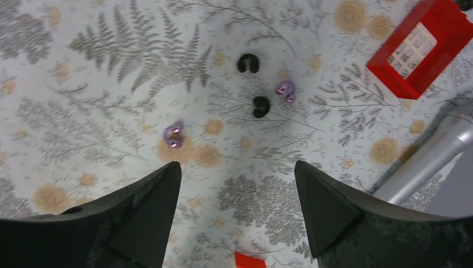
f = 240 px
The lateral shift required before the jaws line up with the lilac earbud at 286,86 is 0.06 m to the right.
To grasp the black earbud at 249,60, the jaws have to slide right.
